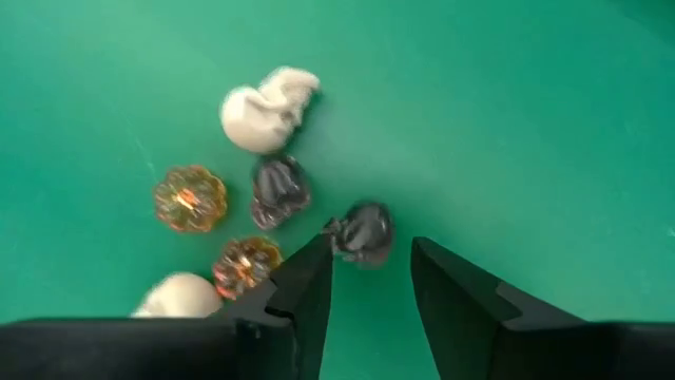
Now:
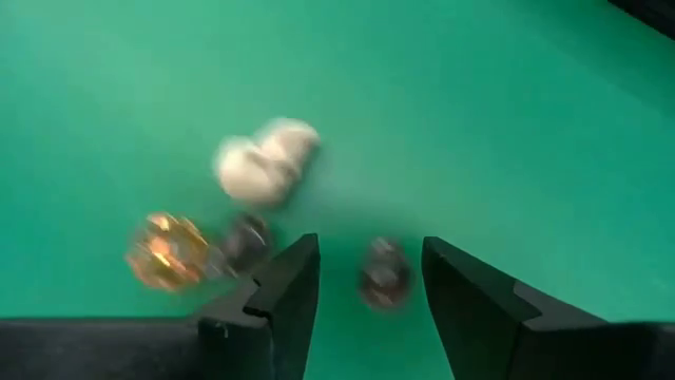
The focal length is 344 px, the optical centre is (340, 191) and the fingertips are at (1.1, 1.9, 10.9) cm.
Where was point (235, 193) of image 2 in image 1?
[241, 141]
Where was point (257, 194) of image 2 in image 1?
[262, 144]
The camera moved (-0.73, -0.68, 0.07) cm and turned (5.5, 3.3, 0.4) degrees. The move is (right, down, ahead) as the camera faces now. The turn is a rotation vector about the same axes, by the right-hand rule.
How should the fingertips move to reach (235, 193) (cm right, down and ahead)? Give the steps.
Same point in image 1: (241, 141)
Lens distortion: small
With the camera's turn undone = (241, 141) rotated by (-5.5, -3.3, -0.4) degrees = (220, 175)
Disparity in y = 175 - 193 = -18 px
Pixels from centre = 175 - 191 = -16 px
Depth = (focal length × move down - pixels from centre × move ahead) / disparity = (344 × (-0.68) - (-16) × 0.07) / (-18) = (-233.92 - (-1.12)) / (-18) = -232.8 / (-18) = 12.9 cm
Right of the camera = (x - centre x) × depth / focal length = (235 - 340) × 12.9 / 344 = -3.9 cm
Down from the camera = (y - centre y) × depth / focal length = (193 - 191) × 12.9 / 344 = 0.1 cm
From the fingertips = (right, down, depth) - fingertips = (-3.9, 0.1, 12.9) - (1.1, 1.9, 10.9) = (-5.0, -1.8, 2.0) cm
Would the fingertips close on that exact spot? no
